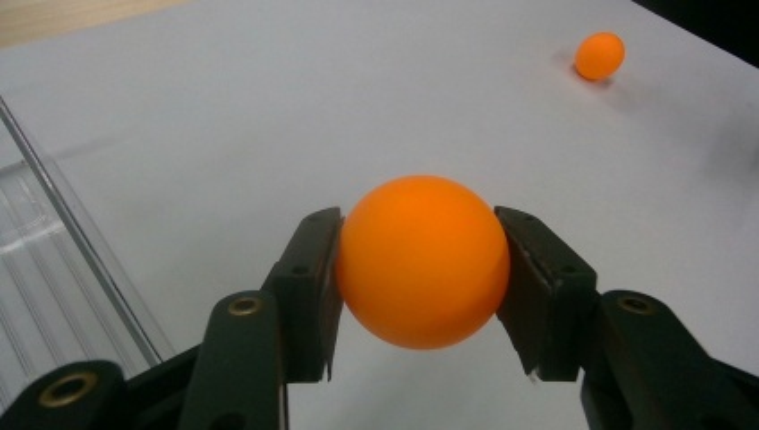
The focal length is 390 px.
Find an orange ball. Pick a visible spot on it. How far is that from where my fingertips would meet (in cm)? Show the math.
Where the fingertips would meet: pixel (412, 241), depth ≈ 11.4 cm
Orange ball: pixel (598, 58), depth ≈ 34.1 cm
Forward = object depth − fingertip depth = 34.1 − 11.4 = 22.7 cm
Right of the fingertips ≈ 18.4 cm
Down from the fingertips ≈ -14.6 cm
Straight-line distance = √(forward² + right² + down²) = √(22.7² + 18.4² + (-14.6)²) = 32.7 cm
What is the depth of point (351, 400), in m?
0.183
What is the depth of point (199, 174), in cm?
23.5
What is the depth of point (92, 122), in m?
0.241
